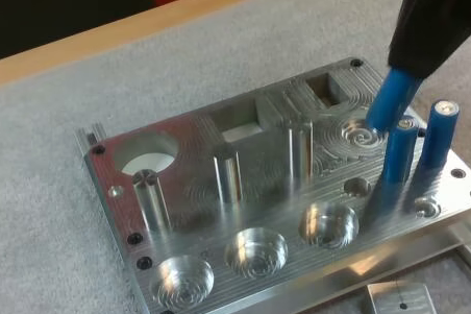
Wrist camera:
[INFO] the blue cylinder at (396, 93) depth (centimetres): 31.1
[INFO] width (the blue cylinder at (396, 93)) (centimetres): 1.6
